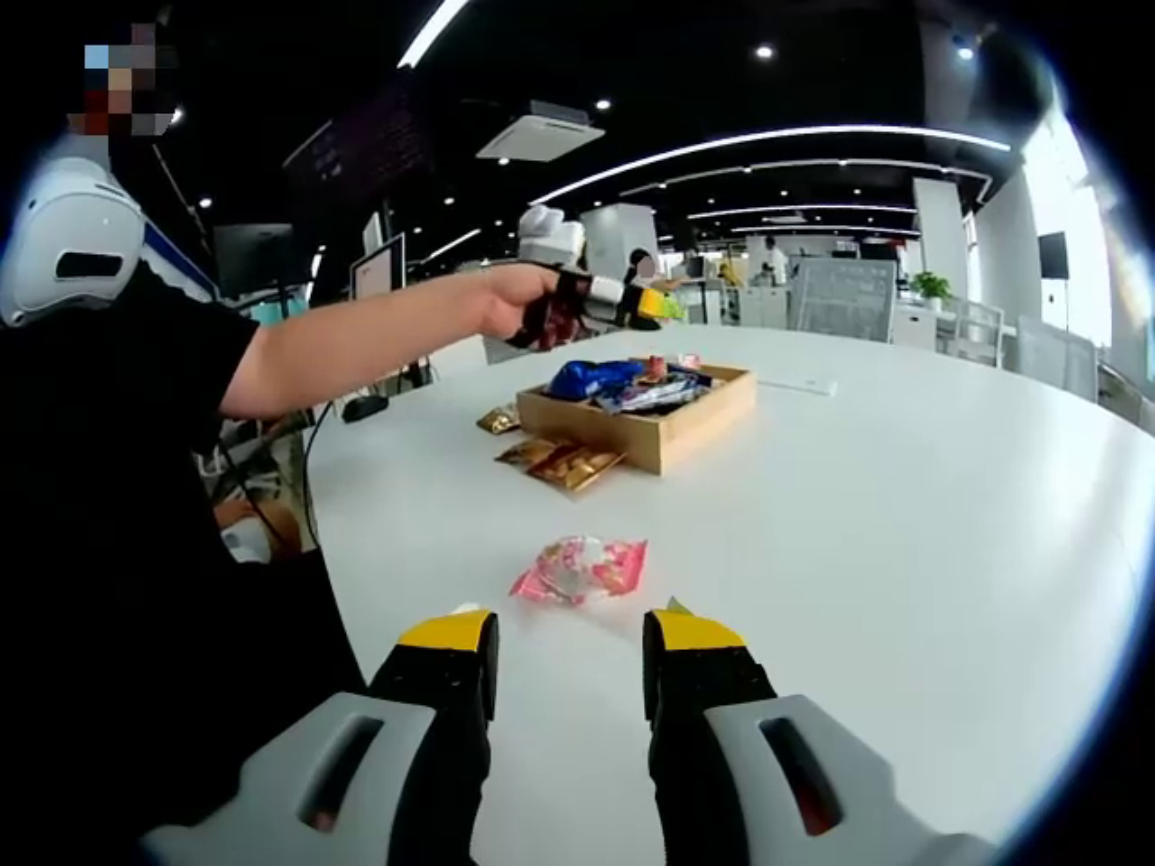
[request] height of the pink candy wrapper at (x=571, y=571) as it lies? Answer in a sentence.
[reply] It stands 25 mm high.
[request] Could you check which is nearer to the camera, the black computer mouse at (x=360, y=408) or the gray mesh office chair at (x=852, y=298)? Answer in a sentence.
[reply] The black computer mouse is closest.
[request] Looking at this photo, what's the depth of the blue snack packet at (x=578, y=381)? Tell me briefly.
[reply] Roughly 363 mm.
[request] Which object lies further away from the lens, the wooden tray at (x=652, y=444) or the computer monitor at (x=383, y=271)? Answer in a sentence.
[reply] The computer monitor sits farther back.
